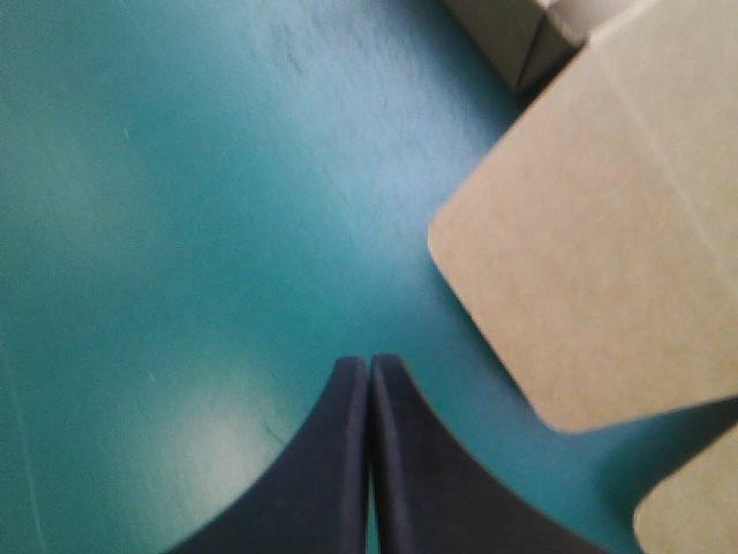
Along the viewing direction, how far away is pixel <102, 312>? Round it. 0.33 metres.
Guess how far pixel <469, 105> is from the lens. Round it. 0.32 metres.
is the camera less than 0.2 metres away from pixel <83, 211>
Reply YES or NO. NO.
From where the camera stands, is pixel <28, 472> or pixel <466, 465> closer? Pixel <466, 465>.
Give me the range from the camera to pixel <239, 163>. Round it. 0.33 metres.
How far is pixel <57, 237> from me, looking through this camera? Round it. 0.34 metres.
